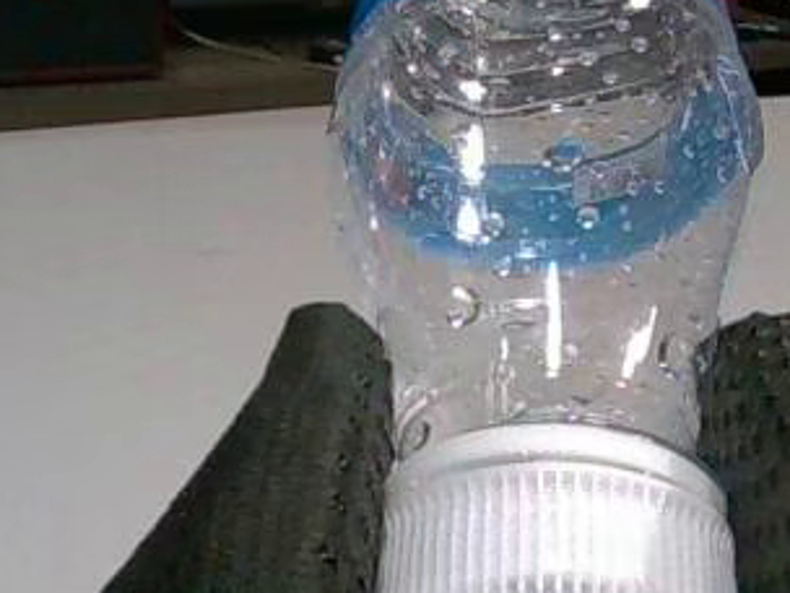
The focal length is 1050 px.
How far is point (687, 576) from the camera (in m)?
0.08
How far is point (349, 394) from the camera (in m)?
0.08
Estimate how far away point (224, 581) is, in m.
0.06
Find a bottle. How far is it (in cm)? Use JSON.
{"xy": [552, 126], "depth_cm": 11.2}
